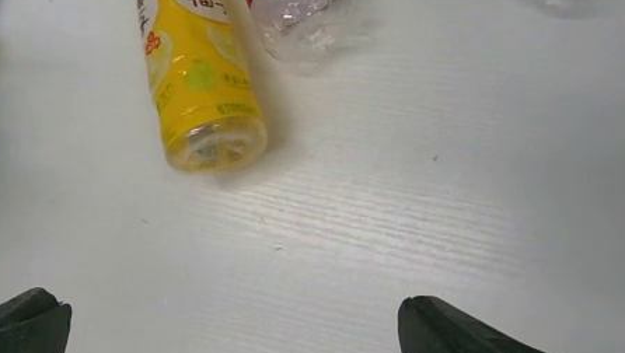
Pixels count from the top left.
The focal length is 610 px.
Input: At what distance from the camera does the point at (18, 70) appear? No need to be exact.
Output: 50 cm
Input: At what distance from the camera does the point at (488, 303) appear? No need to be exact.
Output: 36 cm
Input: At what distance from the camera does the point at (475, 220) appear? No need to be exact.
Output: 38 cm
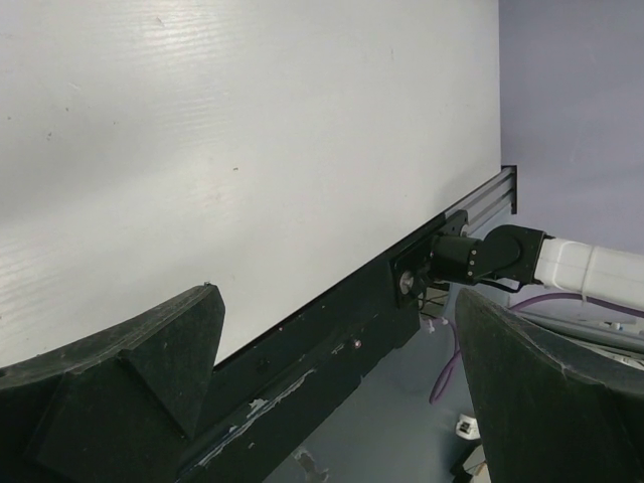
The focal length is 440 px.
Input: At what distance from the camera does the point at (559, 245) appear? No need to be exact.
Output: 49 cm
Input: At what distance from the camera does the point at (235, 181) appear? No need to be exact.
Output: 35 cm
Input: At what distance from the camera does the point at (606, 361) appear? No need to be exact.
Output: 8 cm
